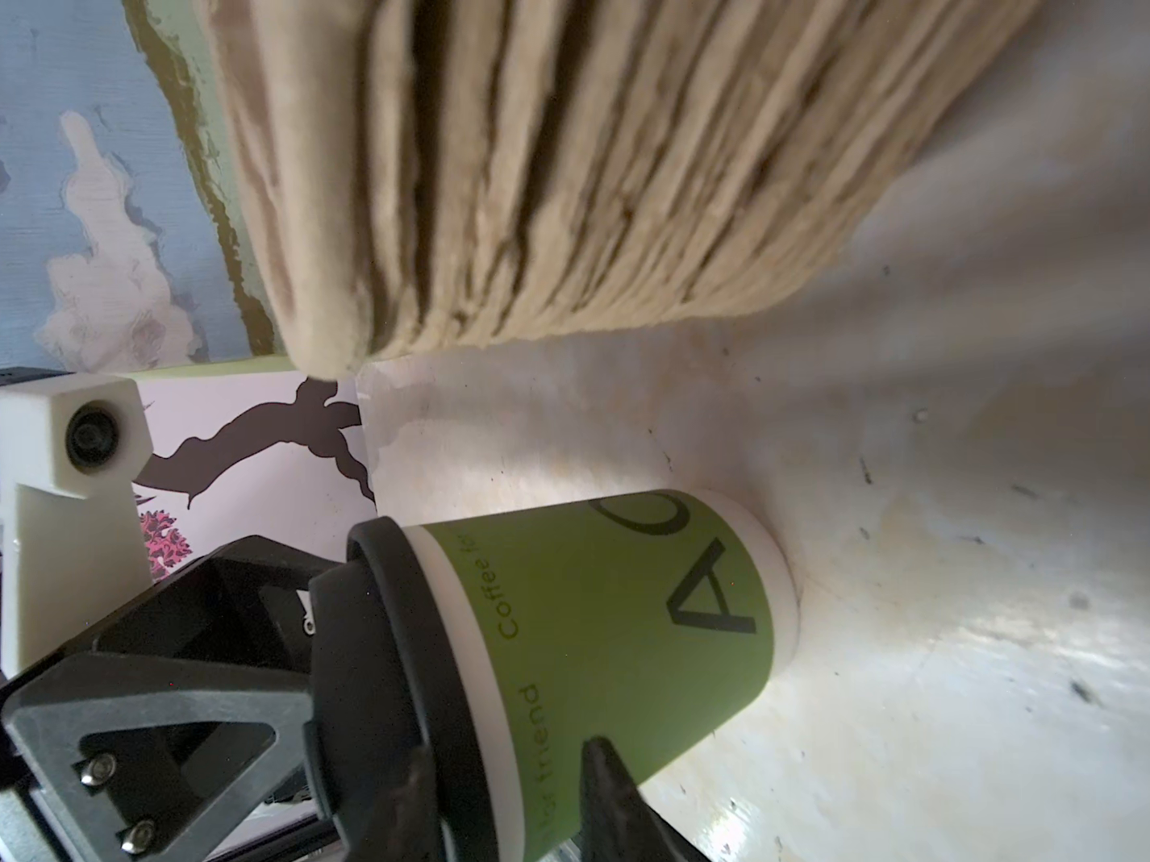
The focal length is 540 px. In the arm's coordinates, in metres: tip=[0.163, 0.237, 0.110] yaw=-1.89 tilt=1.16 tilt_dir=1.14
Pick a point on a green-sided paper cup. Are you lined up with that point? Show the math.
Green-sided paper cup: at (617, 610)
Where the gripper would land, going straight down: (872, 614)
Offset right in the image ≈ -0.019 m
Offset up in the image ≈ 0.007 m
Image right, in the arm's axes = (cos(yaw), sin(yaw)) = (cos(-1.89), sin(-1.89)) = (-0.314, -0.949)
Image up, in the arm's axes = (-sin(yaw), cos(yaw)) = (0.949, -0.314)
Move = offset right × image right + offset up × image up = -0.019 × (-0.314, -0.949) + 0.007 × (0.949, -0.314) = (0.013, 0.016) m
New position = tip + move = (0.163, 0.237) + (0.013, 0.016) = (0.176, 0.253) m
Distance to move = √(0.013² + 0.016²) = 0.021 m
Lined up (within 0.02 m)? 0.021 ≥ 0.02, so no
